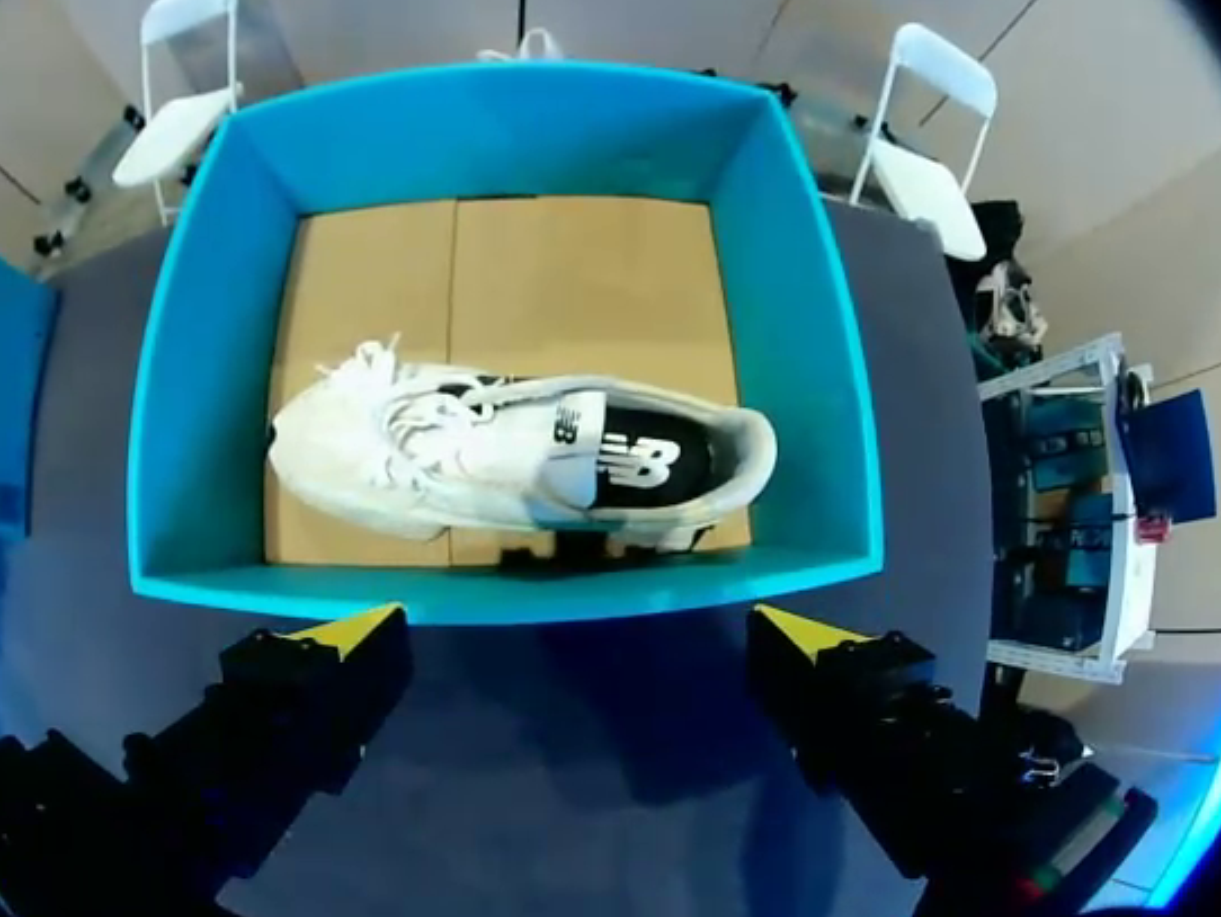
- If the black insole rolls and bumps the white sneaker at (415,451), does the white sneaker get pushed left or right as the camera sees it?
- Left.
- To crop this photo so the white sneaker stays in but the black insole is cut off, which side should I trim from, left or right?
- Right.
